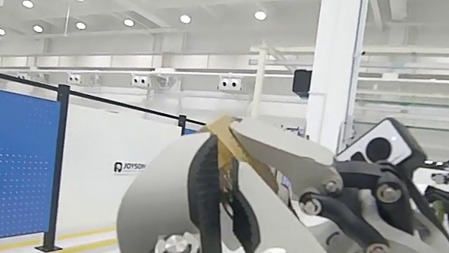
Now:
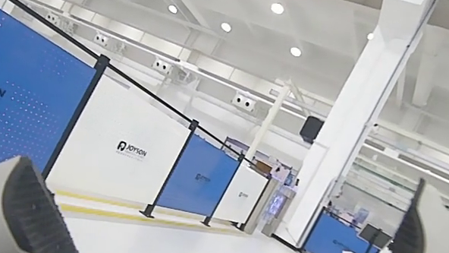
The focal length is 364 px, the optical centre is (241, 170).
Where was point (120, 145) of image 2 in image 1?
[117, 166]
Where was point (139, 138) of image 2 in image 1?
[133, 153]
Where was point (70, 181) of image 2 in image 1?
[81, 219]
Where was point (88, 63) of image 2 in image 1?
[49, 98]
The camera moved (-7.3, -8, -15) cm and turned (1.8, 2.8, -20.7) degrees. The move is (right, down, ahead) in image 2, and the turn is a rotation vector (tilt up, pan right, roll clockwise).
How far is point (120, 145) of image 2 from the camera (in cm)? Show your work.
In image 1: (117, 166)
Lens distortion: small
With the camera's turn undone = (117, 166) rotated by (-1.8, -2.8, 20.7) degrees = (105, 130)
Parallax in x = 105 - 120 = -15 px
Pixels from centre = 105 - 241 = -136 px
Depth = (focal length * move right - pixels from centre * move ahead) / parallax = (364 * (-7.3) - (-136) * (-15)) / (-15) = (-2657.2 - 2040) / (-15) = -4697.2 / (-15) = 313.1 cm
